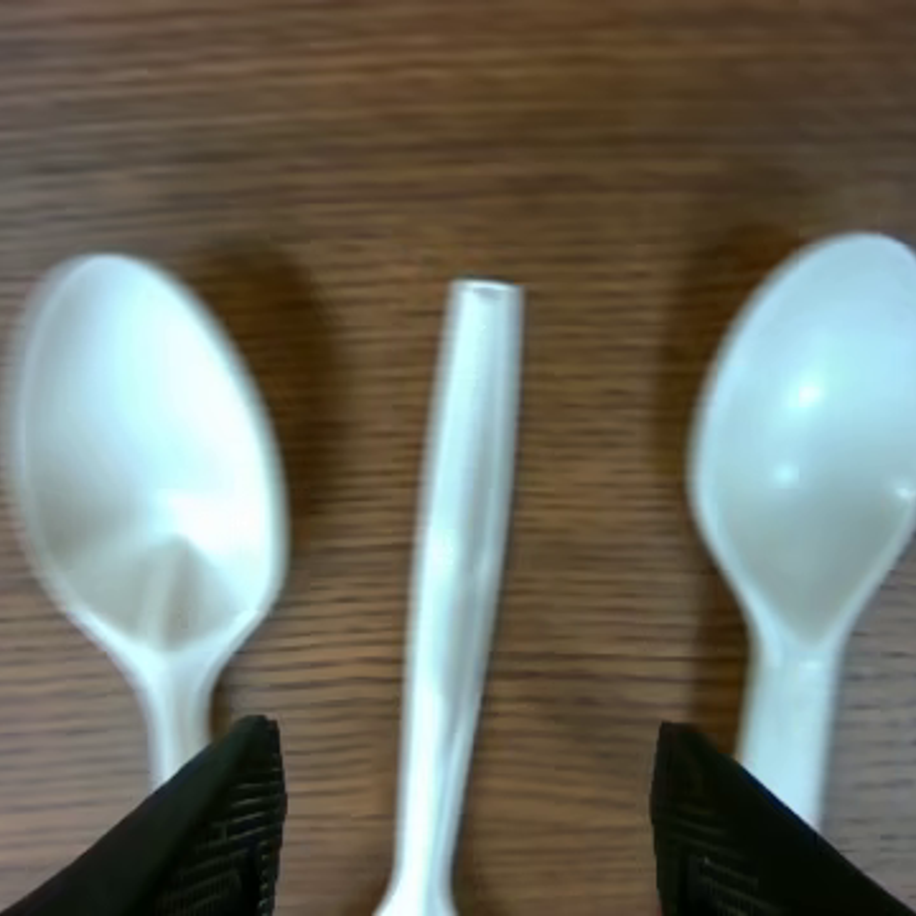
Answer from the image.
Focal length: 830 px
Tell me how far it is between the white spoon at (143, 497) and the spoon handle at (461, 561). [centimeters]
~4.7 cm
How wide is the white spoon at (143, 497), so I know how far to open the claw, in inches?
1.5 in, roughly.
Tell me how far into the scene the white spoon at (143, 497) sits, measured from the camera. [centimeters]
The depth is 11.5 cm.
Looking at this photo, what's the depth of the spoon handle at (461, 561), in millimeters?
The camera is 127 mm from the spoon handle at (461, 561).
